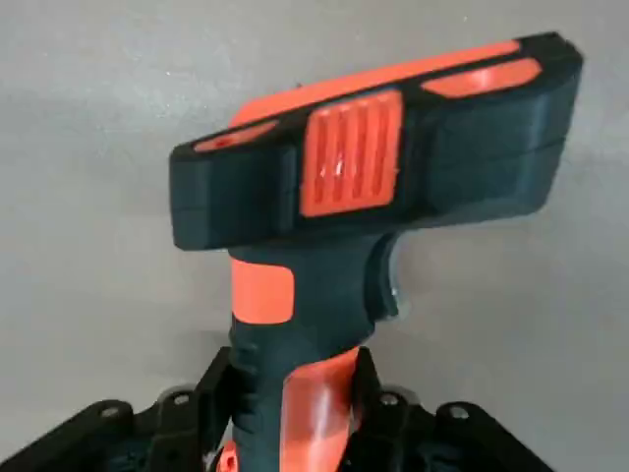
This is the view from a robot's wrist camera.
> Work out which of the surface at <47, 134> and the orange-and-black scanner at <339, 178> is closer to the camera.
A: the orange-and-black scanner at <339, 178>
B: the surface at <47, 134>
A
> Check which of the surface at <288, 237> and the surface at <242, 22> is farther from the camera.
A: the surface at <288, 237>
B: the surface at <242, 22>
B
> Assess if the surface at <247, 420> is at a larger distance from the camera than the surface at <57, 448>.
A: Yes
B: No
A
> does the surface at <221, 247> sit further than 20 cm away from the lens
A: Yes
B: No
B
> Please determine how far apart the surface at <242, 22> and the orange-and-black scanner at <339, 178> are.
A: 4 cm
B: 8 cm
B
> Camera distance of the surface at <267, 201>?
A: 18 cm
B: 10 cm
B
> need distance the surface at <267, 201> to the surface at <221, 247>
2 cm
